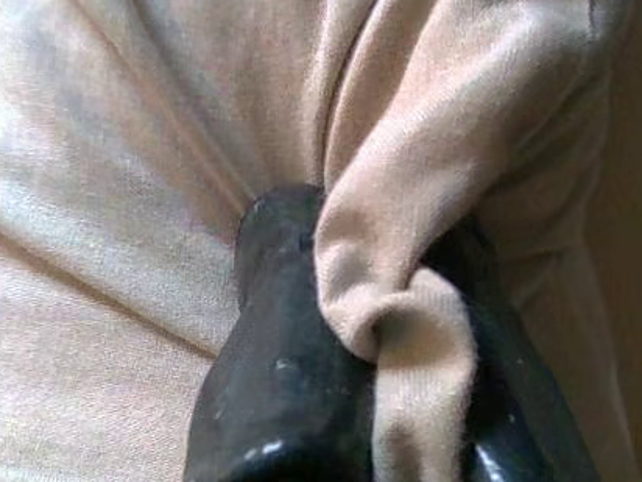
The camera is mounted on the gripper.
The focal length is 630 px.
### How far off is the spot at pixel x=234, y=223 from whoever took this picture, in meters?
0.095 m

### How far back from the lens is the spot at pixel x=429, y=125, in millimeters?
65 mm

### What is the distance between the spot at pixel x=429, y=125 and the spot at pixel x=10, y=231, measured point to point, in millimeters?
66 mm

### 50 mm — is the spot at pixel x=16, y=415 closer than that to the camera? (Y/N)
N

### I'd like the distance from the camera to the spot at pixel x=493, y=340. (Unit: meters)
0.058 m

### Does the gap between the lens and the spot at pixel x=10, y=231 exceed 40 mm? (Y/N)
Y

